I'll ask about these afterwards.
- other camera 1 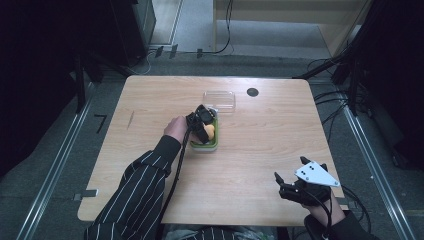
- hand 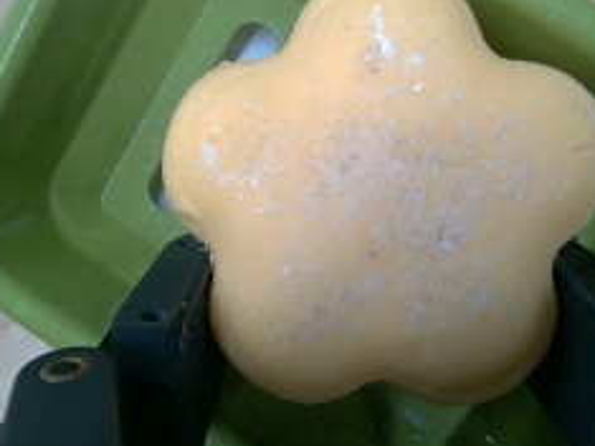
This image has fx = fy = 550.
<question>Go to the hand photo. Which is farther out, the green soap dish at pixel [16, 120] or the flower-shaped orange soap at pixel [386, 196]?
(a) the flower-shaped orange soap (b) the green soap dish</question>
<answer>b</answer>
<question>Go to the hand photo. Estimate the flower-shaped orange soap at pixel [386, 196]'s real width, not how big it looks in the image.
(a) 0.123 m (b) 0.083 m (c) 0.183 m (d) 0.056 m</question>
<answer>d</answer>
